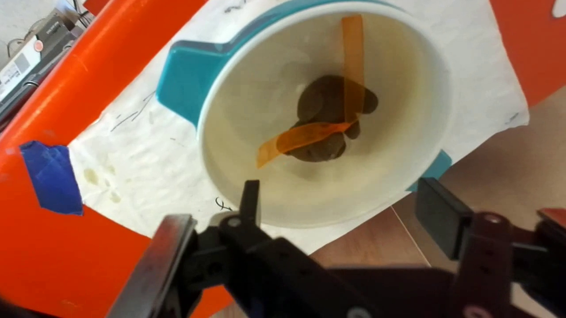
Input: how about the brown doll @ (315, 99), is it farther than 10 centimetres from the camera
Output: Yes
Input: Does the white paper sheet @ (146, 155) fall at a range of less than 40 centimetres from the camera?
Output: Yes
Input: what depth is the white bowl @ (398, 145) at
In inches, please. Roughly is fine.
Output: About 7 inches
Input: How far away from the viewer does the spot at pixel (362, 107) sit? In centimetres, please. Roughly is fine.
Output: About 21 centimetres
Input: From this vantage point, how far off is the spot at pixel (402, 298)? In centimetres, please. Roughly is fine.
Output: About 8 centimetres
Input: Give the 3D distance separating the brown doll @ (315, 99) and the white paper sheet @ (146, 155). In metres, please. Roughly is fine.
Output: About 0.12 metres
